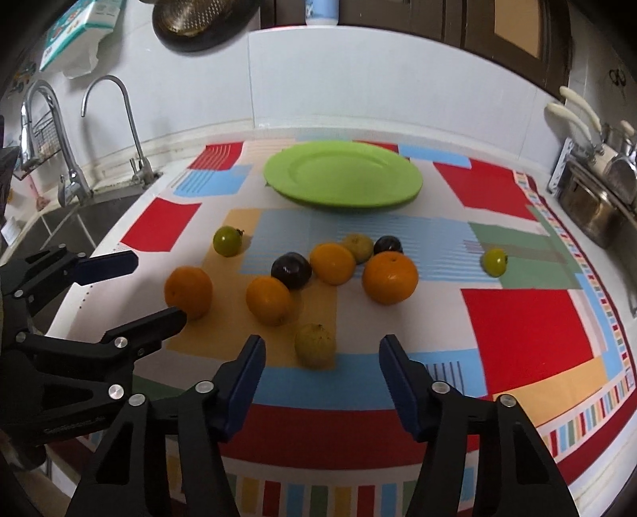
So how far away from us is the yellow-green fruit @ (315, 345) in this picture?
Answer:
The scene depth at the yellow-green fruit @ (315, 345) is 144 mm.
Given 250 mm, is the spot at (438, 347) nearer the camera than that?
Answer:
Yes
dist the spot at (386, 186) to the spot at (438, 347)?
Answer:
The direct distance between the spot at (386, 186) and the spot at (438, 347) works out to 219 mm.
Determine whether the spot at (386, 186) is positioned farther from the camera than the spot at (210, 305).
Answer:
Yes
Give the depth of the spot at (124, 247) relative to the camera.
Answer:
The spot at (124, 247) sits 217 mm from the camera.
